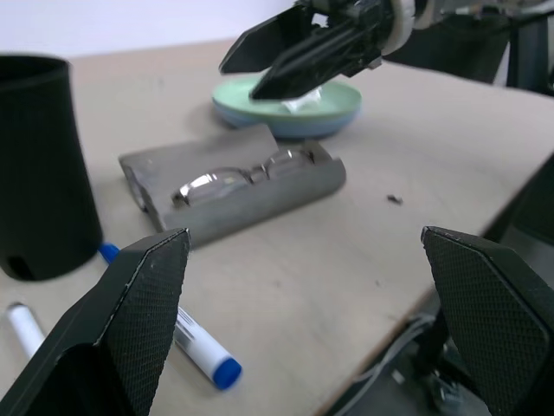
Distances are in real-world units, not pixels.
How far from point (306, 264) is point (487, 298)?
0.494 feet

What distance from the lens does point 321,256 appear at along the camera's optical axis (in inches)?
8.86

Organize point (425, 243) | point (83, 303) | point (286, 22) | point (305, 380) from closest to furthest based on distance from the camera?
point (83, 303) → point (425, 243) → point (305, 380) → point (286, 22)

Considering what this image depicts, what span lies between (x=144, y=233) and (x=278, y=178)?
10.5 centimetres

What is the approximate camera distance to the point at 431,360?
2.744 ft

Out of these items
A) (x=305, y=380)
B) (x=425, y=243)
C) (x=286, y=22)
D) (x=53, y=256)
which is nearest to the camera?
(x=425, y=243)

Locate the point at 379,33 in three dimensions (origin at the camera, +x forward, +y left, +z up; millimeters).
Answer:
(223, -68, 119)

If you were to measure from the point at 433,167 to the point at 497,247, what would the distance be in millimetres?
281

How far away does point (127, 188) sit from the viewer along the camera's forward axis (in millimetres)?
289

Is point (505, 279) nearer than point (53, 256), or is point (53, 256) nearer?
point (505, 279)

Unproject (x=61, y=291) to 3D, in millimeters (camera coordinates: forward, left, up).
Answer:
(195, 124, -46)

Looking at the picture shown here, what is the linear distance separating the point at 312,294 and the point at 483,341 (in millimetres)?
130

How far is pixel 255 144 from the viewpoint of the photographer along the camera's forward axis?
0.31 metres

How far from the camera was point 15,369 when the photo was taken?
156 mm

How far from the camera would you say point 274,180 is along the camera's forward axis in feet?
0.84

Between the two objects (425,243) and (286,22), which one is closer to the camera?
(425,243)

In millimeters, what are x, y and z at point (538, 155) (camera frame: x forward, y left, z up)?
(365, -285, 62)

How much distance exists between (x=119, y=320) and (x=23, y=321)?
0.493 ft

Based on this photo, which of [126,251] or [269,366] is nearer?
[126,251]

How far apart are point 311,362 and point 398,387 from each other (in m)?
0.93

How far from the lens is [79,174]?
19.6cm

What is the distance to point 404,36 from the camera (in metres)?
0.23

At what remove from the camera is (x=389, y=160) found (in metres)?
0.34
